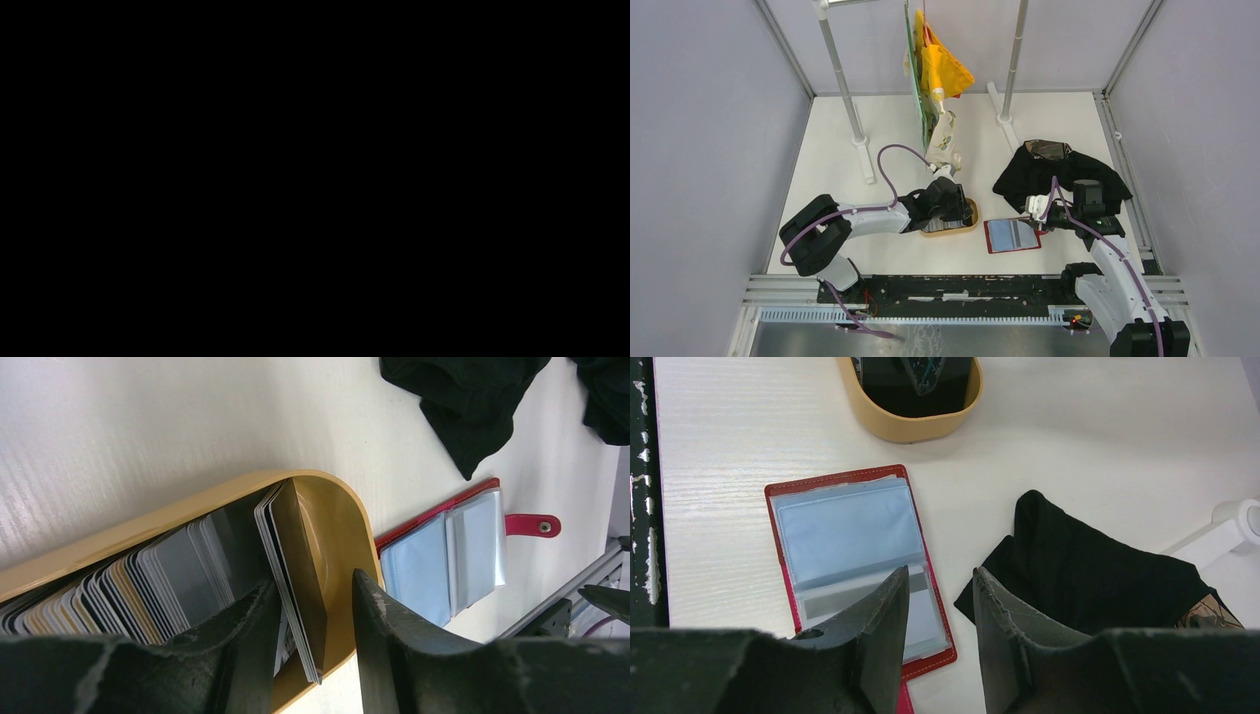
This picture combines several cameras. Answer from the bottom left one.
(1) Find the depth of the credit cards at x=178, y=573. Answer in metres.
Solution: About 0.113 metres
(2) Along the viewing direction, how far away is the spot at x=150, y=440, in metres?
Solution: About 0.136 metres
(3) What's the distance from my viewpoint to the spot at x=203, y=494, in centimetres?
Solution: About 13.7 centimetres
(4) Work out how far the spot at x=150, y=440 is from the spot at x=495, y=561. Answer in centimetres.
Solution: About 27.7 centimetres
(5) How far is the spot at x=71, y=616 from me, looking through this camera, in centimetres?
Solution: About 9.5 centimetres
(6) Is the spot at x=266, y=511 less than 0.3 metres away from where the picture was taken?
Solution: Yep
